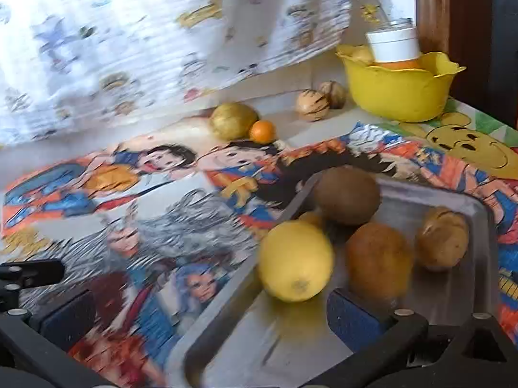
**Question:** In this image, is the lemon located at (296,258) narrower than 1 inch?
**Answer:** No.

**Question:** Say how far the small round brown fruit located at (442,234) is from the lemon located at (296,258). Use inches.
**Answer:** Approx. 4.7 inches.

